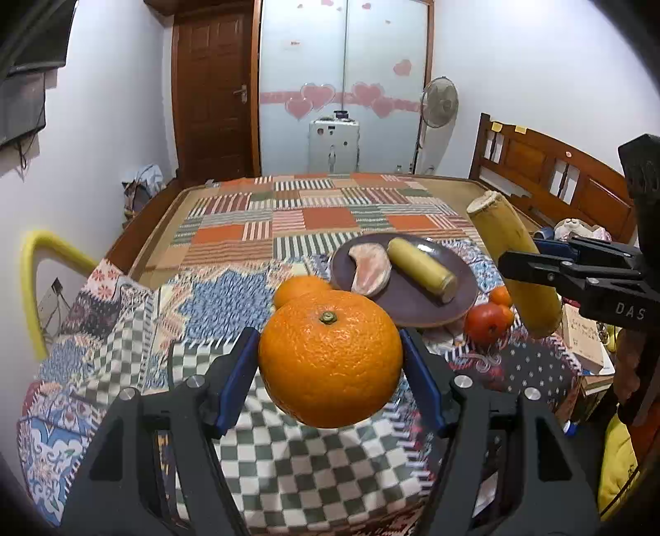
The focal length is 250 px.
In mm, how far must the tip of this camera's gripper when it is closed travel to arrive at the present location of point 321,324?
36

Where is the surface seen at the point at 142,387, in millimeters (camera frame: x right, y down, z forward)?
(-203, 131, 192)

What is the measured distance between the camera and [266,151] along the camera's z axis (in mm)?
1947

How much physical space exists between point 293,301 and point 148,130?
2.53 m

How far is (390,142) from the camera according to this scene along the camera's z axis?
208.9 centimetres

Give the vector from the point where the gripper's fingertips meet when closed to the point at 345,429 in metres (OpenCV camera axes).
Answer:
(0.012, 0.099, 0.047)

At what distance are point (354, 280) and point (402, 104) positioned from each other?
2.25 m

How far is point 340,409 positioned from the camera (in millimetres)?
83

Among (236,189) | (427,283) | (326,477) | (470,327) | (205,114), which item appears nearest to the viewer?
(326,477)

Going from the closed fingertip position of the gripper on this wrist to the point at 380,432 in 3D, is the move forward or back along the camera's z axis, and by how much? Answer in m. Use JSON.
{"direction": "forward", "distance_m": 0.043}

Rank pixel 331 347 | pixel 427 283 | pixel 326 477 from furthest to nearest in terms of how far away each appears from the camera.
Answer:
pixel 427 283, pixel 326 477, pixel 331 347

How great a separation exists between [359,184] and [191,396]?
4.143 ft

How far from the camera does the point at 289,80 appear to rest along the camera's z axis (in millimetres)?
1623

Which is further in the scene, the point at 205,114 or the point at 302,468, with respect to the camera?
the point at 205,114

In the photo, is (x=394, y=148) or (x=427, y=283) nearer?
(x=427, y=283)

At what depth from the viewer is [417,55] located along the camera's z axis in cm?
159.7

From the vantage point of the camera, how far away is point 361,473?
14.3 centimetres

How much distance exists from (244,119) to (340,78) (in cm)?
108.4

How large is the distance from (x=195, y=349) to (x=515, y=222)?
0.31 meters

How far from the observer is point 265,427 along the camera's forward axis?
0.17m

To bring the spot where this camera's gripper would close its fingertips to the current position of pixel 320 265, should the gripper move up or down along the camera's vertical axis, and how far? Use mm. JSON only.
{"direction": "up", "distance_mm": 35}

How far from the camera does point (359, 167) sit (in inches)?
85.87

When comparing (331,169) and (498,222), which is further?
(331,169)

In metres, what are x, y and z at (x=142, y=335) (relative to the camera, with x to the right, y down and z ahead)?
(-0.241, 0.089, 0.249)

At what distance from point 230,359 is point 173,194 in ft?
4.06

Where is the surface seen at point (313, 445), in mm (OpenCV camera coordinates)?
(-14, 141, 162)

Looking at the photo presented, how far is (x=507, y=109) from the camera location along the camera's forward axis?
1096 mm
